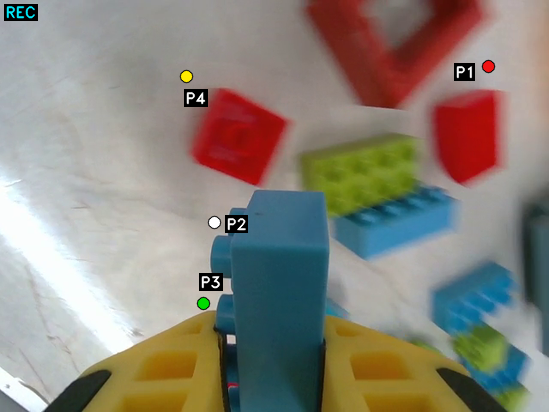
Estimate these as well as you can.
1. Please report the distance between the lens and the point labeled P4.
0.144 m
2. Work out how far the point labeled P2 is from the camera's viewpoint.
0.170 m
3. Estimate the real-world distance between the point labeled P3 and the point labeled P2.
0.047 m
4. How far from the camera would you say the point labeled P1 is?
0.209 m
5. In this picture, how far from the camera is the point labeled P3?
0.182 m
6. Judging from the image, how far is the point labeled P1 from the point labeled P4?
0.188 m
